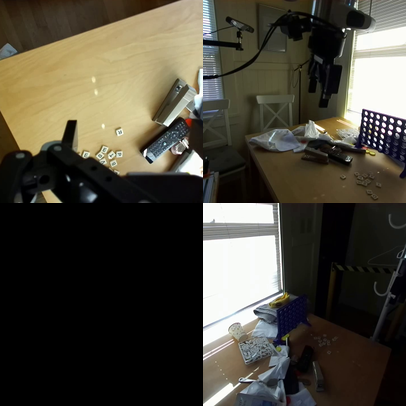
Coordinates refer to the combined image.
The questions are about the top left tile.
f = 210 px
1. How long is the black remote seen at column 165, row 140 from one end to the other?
~15.9 cm.
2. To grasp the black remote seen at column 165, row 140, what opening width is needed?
~5.3 cm.
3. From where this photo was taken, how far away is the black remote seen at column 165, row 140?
~61.2 cm.
